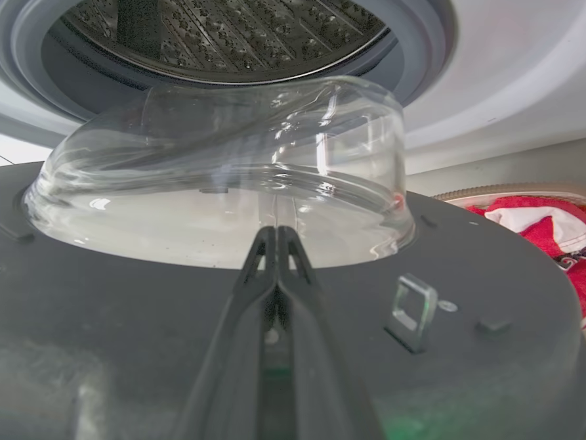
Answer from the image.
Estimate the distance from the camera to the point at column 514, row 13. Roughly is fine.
Approximately 0.18 m
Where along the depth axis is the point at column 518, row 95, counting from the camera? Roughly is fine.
Approximately 0.27 m
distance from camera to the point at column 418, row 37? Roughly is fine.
Approximately 0.20 m
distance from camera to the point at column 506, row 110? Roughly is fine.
Approximately 0.29 m
